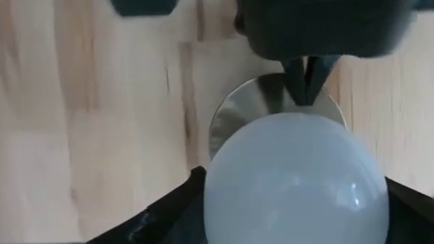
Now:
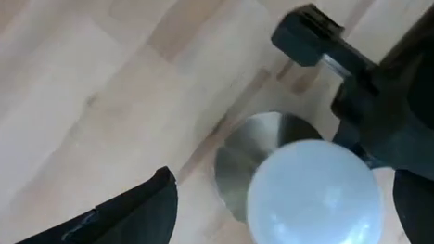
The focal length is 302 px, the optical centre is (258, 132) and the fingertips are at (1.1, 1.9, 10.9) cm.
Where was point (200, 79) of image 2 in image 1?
[138, 100]
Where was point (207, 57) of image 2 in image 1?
[126, 78]
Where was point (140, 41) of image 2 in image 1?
[61, 113]
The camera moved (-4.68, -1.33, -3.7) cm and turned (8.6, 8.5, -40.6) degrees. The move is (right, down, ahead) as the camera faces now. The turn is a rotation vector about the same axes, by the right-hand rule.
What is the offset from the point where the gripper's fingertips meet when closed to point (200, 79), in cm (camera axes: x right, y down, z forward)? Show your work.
Same point in image 1: (138, 100)
Lens distortion: small
Corrected for the turn = (138, 100) rotated by (-8.6, -8.5, 40.6) degrees = (128, 53)
Disparity in x = 128 - 200 = -72 px
Pixels from centre = 128 - 258 = -130 px
Depth = (focal length · move right - pixels from centre · move ahead) / disparity = (302 · (-4.68) - (-130) · (-3.7)) / (-72) = (-1413.36 - 481) / (-72) = -1894.36 / (-72) = 26.3 cm
Right of the camera = (x - centre x) · depth / focal length = (200 - 258) · 26.3 / 302 = -5.1 cm
Down from the camera = (y - centre y) · depth / focal length = (79 - 132) · 26.3 / 302 = -4.6 cm
From the fingertips = (right, down, depth) - fingertips = (-5.1, -4.6, 26.3) - (1.1, 1.9, 10.9) = (-6.2, -6.5, 15.4) cm
Between the fingers? no
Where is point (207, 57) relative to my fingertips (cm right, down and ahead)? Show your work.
Same point in image 1: (126, 78)
Lens distortion: small
Corrected for the turn = (126, 78) rotated by (-8.6, -8.5, 40.6) degrees = (134, 28)
Disparity in x = 134 - 207 = -73 px
Pixels from centre = 134 - 258 = -124 px
Depth = (focal length · move right - pixels from centre · move ahead) / disparity = (302 · (-4.68) - (-124) · (-3.7)) / (-73) = (-1413.36 - 458.8) / (-73) = -1872.16 / (-73) = 25.6 cm
Right of the camera = (x - centre x) · depth / focal length = (207 - 258) · 25.6 / 302 = -4.3 cm
Down from the camera = (y - centre y) · depth / focal length = (57 - 132) · 25.6 / 302 = -6.4 cm
From the fingertips = (right, down, depth) - fingertips = (-4.3, -6.4, 25.6) - (1.1, 1.9, 10.9) = (-5.4, -8.3, 14.7) cm
Between the fingers? no
